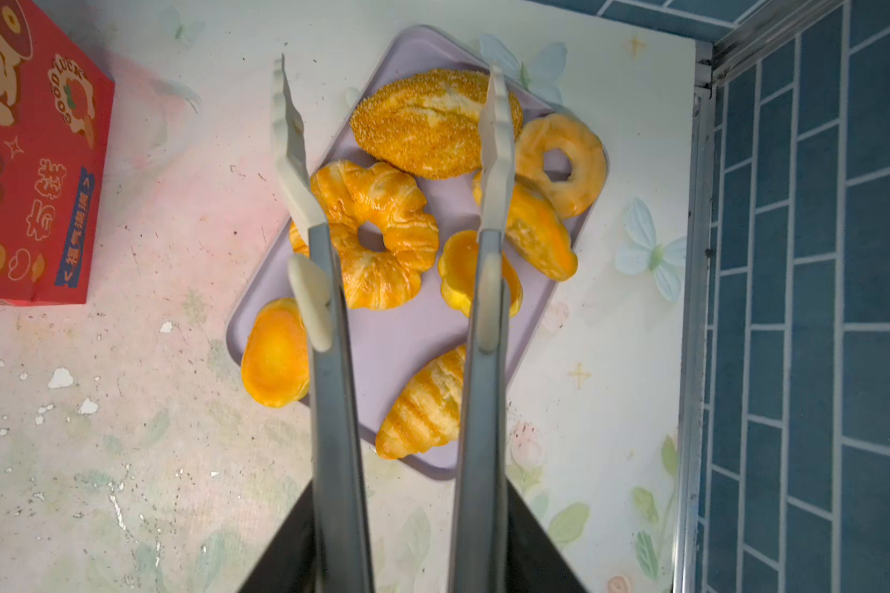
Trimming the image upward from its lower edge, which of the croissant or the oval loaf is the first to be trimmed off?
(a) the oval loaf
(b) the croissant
(b)
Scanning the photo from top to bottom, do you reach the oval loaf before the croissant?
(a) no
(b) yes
(b)
